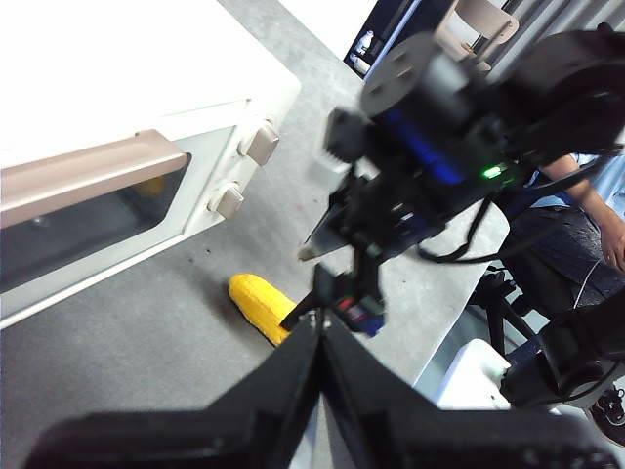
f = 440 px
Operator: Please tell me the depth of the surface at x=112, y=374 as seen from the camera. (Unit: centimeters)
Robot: 34 cm
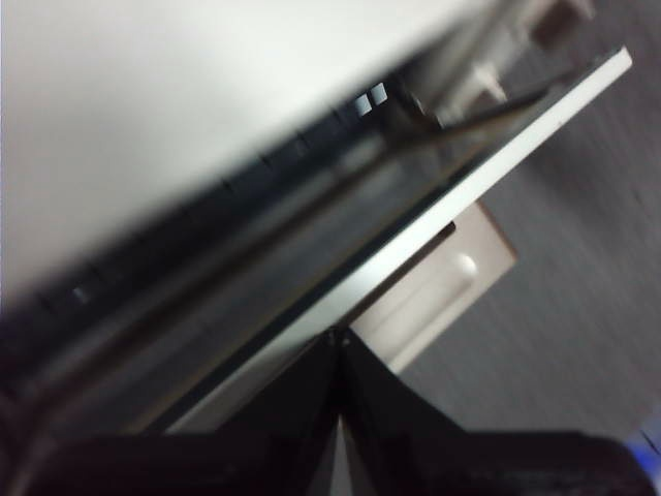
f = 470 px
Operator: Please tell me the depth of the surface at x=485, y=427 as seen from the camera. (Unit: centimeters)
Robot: 31 cm
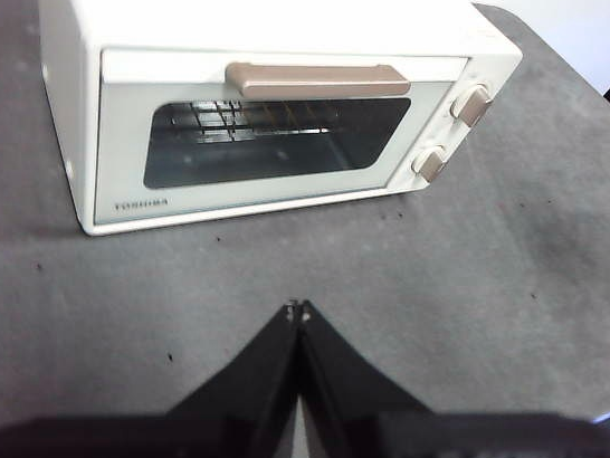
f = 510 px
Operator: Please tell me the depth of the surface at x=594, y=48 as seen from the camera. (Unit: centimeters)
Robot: 130 cm
